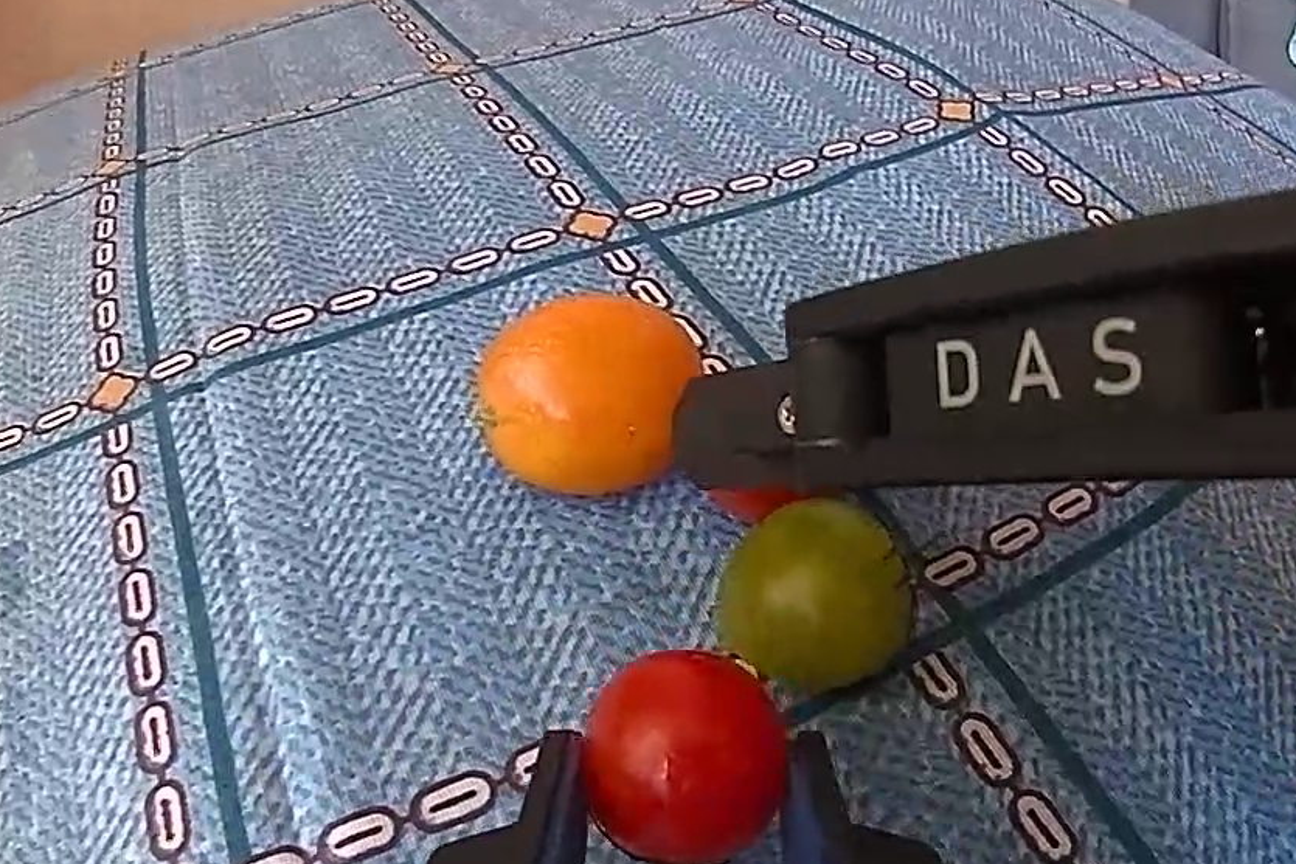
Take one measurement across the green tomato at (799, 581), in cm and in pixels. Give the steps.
Physical size ≈ 3.0 cm
Opposite edges: (741, 541), (899, 652)
Apparent size = sqrt((899 - 741)^2 + (652 - 541)^2) = 193 px
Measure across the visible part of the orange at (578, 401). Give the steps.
Physical size ≈ 3.8 cm
Opposite edges: (546, 490), (619, 294)
Apparent size = sqrt((619 - 546)^2 + (490 - 294)^2) = 209 px
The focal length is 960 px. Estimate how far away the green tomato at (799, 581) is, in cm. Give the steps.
Depth = focal length * physical size / apparent size = 960 * 3.0 / 193 = 14.9 cm
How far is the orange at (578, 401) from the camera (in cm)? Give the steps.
Depth = focal length * physical size / apparent size = 960 * 3.8 / 209 = 17.5 cm
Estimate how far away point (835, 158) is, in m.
0.26
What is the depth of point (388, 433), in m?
0.19
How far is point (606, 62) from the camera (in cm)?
31.0
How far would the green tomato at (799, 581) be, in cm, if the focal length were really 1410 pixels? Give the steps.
Depth = focal length * physical size / apparent size = 1410 * 3.0 / 193 = 21.9 cm
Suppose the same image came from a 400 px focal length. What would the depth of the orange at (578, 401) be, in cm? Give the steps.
Depth = focal length * physical size / apparent size = 400 * 3.8 / 209 = 7.3 cm
